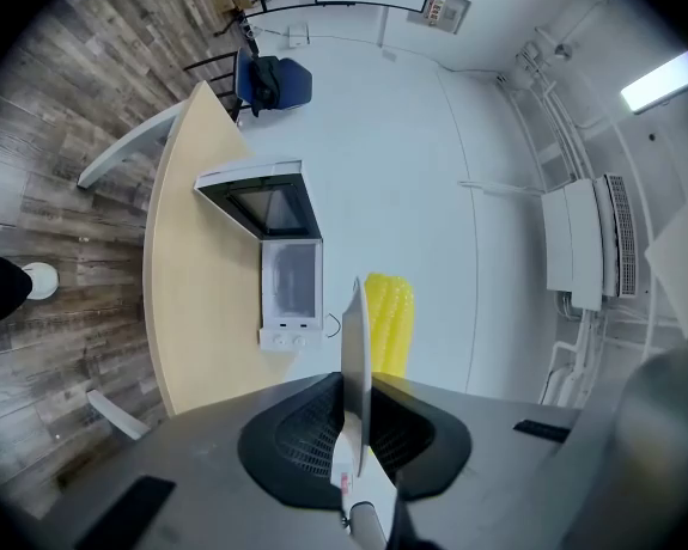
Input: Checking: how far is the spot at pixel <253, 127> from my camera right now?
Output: 1168 mm
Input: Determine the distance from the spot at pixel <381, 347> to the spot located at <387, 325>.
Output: 16 mm
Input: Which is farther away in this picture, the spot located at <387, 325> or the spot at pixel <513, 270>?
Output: The spot at pixel <513, 270>
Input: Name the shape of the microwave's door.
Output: Rectangular
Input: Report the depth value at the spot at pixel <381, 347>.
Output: 117 mm
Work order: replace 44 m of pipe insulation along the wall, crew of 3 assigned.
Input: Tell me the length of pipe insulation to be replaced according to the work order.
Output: The work order calls for replacing 44 m of pipe insulation.
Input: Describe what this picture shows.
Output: A gripper holds a thin, pale object near a light wooden table with an open appliance on it, in a room with white walls and a wood-look floor.
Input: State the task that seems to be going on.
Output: Putting a dish in a microwave
